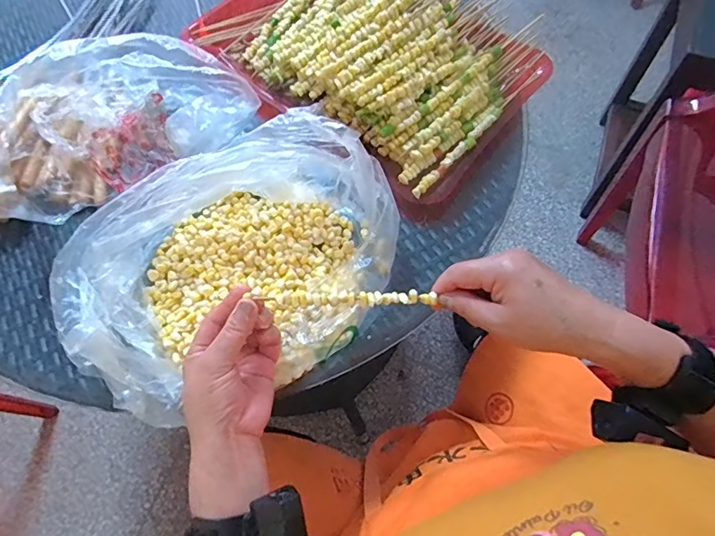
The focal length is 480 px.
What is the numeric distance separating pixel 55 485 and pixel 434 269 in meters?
1.06

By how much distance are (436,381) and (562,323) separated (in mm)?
833

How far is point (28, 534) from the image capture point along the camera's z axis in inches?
40.89

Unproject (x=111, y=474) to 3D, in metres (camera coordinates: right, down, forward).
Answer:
(-0.554, 0.465, 1.072)

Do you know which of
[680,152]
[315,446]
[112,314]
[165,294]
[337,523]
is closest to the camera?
[112,314]

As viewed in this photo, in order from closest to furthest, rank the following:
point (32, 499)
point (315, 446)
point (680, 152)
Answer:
point (315, 446) < point (680, 152) < point (32, 499)

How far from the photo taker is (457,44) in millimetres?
564

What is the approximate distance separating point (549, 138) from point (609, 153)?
0.592 feet

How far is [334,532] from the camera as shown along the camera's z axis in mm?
529

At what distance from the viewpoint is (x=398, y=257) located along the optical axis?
0.52 metres

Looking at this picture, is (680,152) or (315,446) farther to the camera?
(680,152)

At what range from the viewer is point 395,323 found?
47.8cm

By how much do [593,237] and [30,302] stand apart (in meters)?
1.26

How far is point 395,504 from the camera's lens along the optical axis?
466 millimetres

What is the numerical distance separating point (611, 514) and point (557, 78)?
1541 millimetres

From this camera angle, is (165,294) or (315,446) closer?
(165,294)

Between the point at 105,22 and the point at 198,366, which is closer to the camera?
the point at 198,366

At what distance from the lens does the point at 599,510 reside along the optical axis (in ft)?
0.87

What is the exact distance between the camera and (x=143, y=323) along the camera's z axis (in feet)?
1.47

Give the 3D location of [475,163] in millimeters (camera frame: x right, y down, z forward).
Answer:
(139, -123, 563)

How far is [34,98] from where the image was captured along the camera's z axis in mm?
510

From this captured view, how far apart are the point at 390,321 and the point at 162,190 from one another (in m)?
0.26

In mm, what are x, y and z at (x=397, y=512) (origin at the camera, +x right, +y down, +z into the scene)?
(37, 225, 438)
